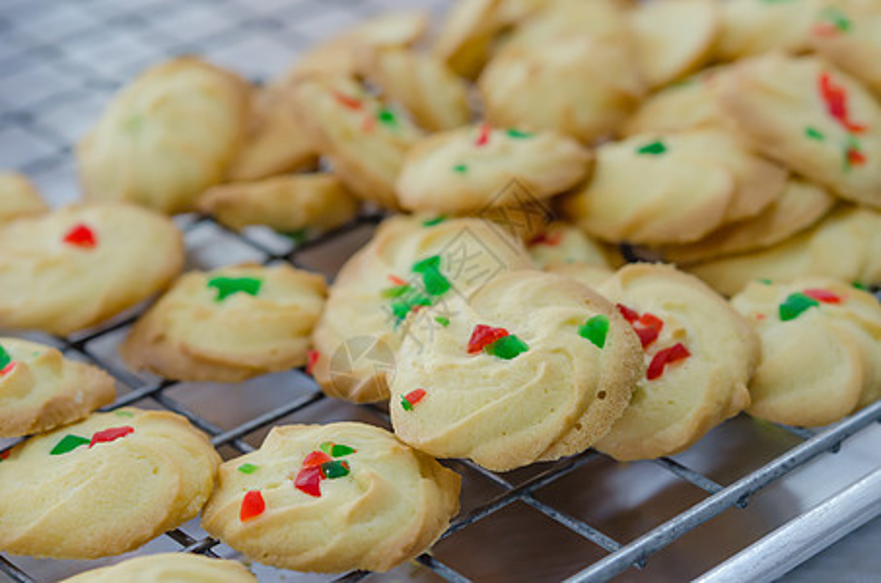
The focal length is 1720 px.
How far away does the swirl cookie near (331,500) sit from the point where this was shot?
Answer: 32.4 centimetres
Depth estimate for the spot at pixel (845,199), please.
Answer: 40.9 centimetres
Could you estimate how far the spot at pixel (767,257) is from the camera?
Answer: 40.3 centimetres
